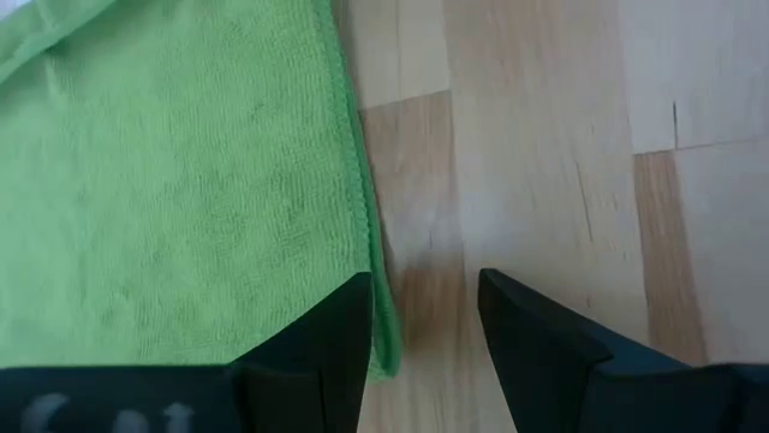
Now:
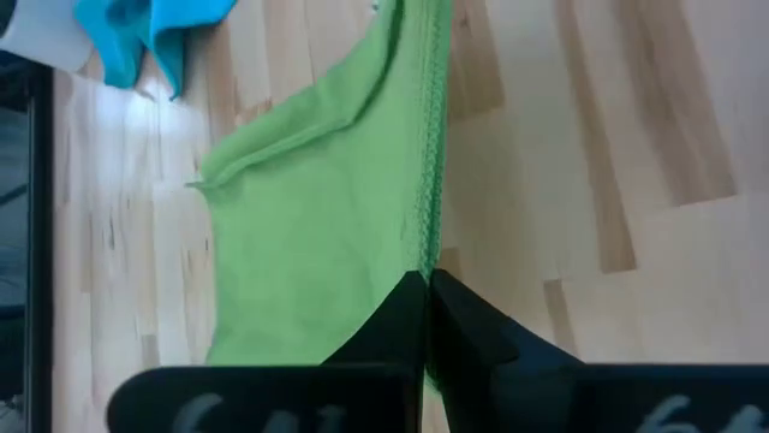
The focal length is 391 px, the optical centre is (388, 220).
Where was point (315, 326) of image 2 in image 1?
[188, 232]
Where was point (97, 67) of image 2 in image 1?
out of view
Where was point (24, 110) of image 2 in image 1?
out of view
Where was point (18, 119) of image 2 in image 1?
out of view
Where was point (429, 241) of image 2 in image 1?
moved
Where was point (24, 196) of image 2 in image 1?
out of view
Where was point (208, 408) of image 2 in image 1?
on the gripper
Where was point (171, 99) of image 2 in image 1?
out of view
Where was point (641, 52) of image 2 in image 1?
out of view
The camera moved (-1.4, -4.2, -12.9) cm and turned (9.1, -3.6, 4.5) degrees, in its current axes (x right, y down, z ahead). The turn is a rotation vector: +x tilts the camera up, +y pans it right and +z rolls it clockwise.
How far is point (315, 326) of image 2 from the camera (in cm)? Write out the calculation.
In image 1: (188, 232)
Lens distortion: small
Corrected for the turn = (188, 232) rotated by (-9.1, 3.6, -4.5) degrees = (218, 308)
Parallax in x = 218 - 315 = -97 px
Pixels from centre = 218 - 388 = -170 px
Depth = (focal length * move right - pixels from centre * move ahead) / parallax = (391 * (-1.4) - (-170) * (-12.9)) / (-97) = (-547.4 - 2193) / (-97) = -2740.4 / (-97) = 28.3 cm
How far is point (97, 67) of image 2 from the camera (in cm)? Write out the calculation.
In image 1: out of view, so can't triangulate
Depth ~ 47.5 cm
